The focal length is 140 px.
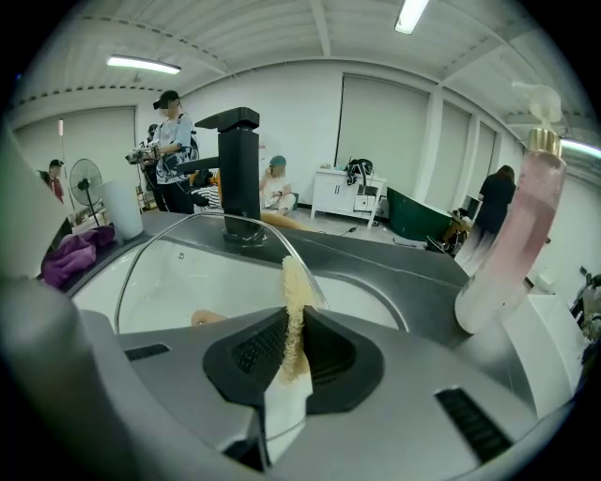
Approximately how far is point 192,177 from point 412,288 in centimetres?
394.2

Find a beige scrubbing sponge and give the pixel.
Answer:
(296, 311)

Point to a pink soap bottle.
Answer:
(512, 236)

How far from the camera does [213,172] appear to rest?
278.6cm

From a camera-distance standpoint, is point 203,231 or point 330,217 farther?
point 330,217

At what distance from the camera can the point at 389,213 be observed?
2132 mm

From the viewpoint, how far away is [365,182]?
168.6cm

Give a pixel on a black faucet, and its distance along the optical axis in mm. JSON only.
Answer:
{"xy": [236, 170], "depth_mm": 166}

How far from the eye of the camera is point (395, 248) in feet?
0.749

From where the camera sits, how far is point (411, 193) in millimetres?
2212

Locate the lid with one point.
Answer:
[189, 264]

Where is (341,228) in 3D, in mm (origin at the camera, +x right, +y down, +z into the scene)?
(580, -123, 2050)

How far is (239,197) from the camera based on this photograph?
185mm

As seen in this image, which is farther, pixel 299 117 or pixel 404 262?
pixel 299 117

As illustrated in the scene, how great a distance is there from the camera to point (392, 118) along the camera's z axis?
1.721 metres

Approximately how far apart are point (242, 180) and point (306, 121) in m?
2.616

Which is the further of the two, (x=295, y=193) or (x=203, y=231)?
(x=295, y=193)

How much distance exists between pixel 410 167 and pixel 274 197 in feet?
7.993

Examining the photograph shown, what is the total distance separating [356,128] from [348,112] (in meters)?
0.306

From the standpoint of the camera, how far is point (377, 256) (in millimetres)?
206

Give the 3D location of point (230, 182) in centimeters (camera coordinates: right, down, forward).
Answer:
(-9.9, -7.5, 17.6)
